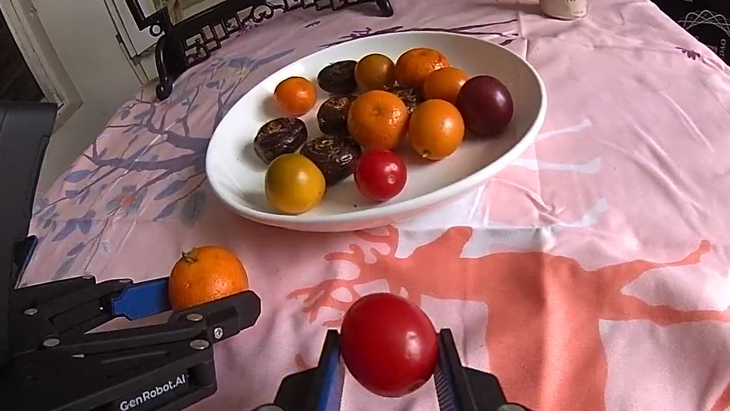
A grasp on the red tomato at [388, 339] requires a jaw opening of about 2.8cm.
The estimated distance from the pink printed cloth at [655, 274] to the small orange at [437, 122] is 15.2cm.
distance from the white oval plate at [237, 171] to the red tomato at [388, 339] is roughly 21.9cm
